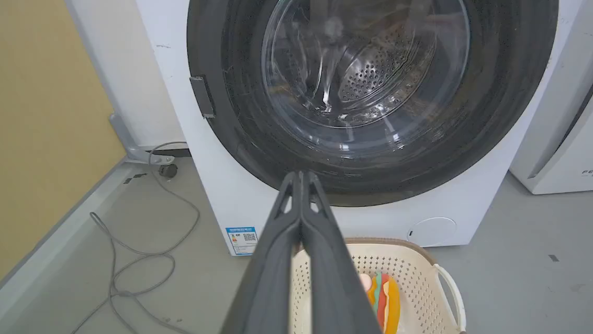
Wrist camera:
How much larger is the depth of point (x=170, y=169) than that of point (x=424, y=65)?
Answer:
62.3 cm.
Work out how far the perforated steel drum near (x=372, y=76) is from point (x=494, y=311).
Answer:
56.0 cm.
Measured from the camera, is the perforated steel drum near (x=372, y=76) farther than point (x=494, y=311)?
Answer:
No.
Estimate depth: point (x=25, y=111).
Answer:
66.9 cm.
